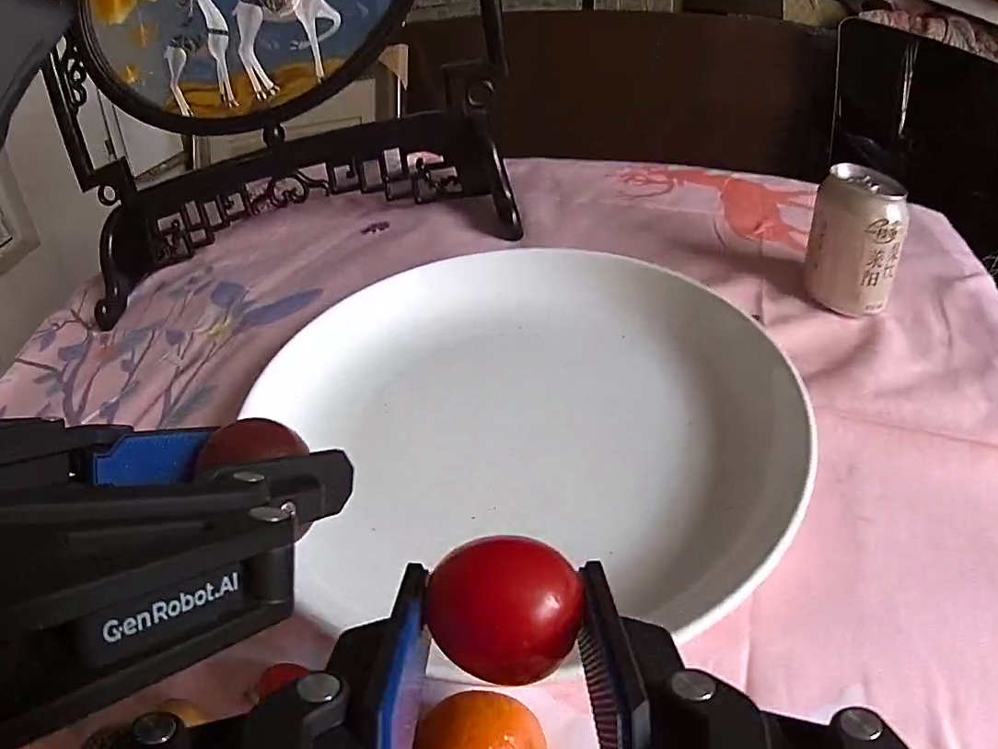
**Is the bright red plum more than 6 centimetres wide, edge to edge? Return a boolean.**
false

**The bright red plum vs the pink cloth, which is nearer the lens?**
the bright red plum

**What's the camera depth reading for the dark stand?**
31.7 centimetres

